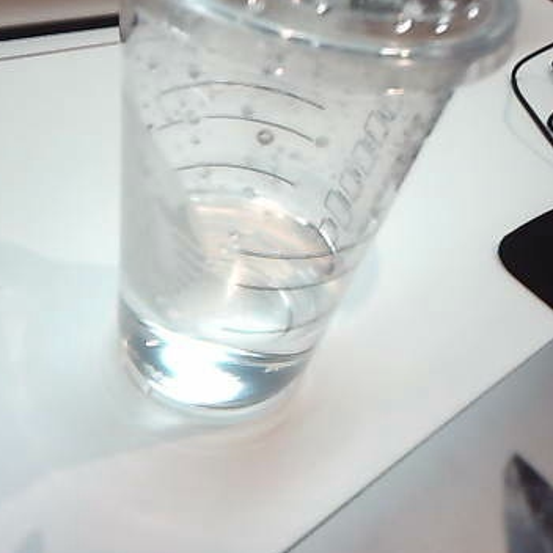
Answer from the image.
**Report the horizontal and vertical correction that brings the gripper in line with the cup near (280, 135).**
0.6 cm to the right, 1.9 cm up

